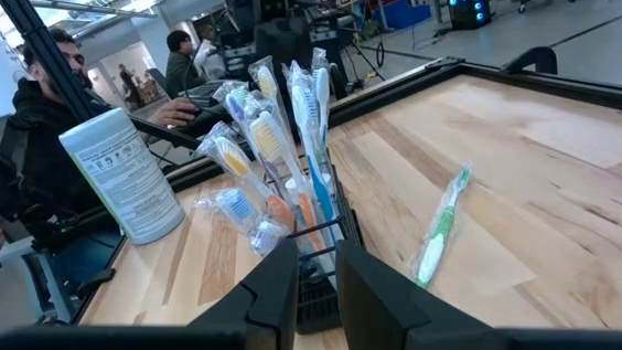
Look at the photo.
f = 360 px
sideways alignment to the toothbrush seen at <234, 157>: 4.2 cm to the left.
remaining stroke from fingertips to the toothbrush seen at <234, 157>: 13.1 cm.
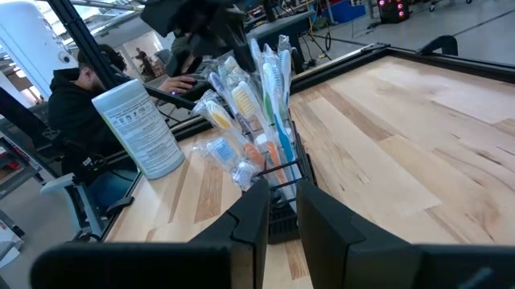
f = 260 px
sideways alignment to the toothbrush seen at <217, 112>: 4.6 cm to the left.
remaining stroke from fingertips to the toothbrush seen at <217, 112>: 12.7 cm.
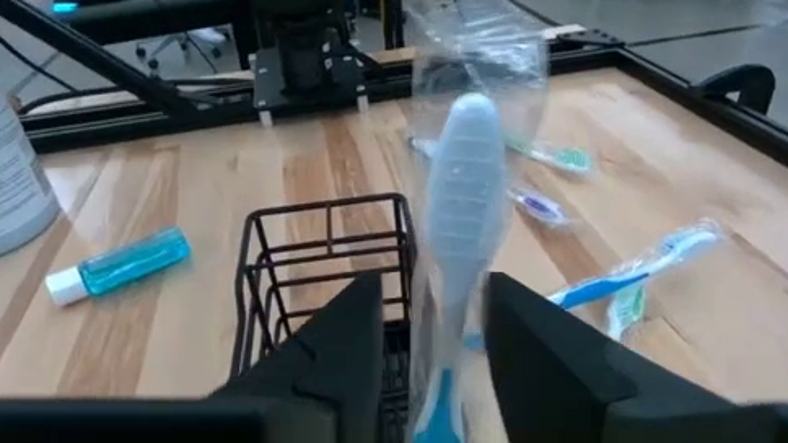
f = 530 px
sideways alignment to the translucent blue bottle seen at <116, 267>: 19.2 cm to the left.
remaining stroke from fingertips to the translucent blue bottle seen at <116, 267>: 22.2 cm.
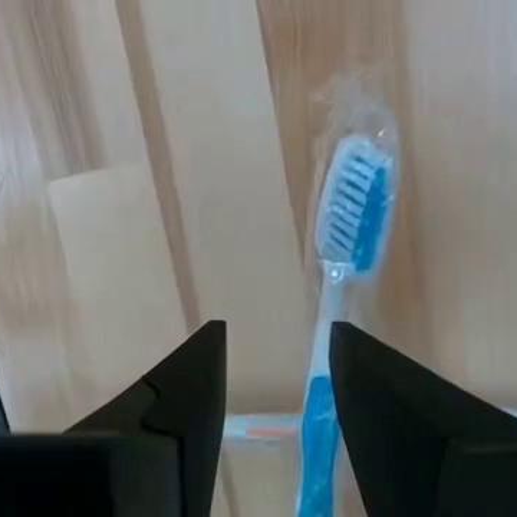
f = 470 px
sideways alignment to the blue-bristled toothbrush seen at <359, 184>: 2.4 cm to the right.
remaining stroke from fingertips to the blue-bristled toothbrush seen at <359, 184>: 3.4 cm.
